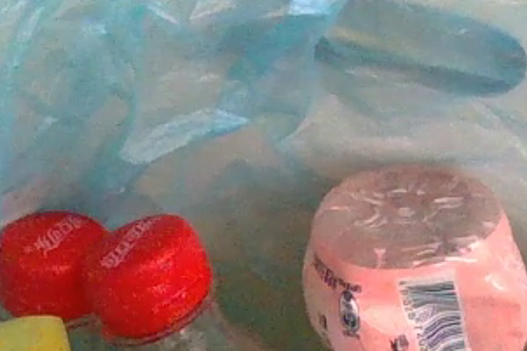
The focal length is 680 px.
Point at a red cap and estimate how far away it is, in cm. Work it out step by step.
Pixel: (147, 278)
Edges: (90, 306), (203, 250)
Size in the image = √((203 − 90)² + (306 − 250)²) = 126 px
Physical size ≈ 2.9 cm
Depth = focal length × physical size ÷ size in the image = 680 × 2.9 ÷ 126 = 15.7 cm
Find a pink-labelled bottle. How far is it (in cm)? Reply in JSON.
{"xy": [419, 292], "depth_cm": 18.6}
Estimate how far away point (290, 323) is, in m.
0.26
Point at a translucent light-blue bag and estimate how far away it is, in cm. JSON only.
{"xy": [201, 55], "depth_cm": 16.3}
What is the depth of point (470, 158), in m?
0.21
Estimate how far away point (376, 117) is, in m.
0.21
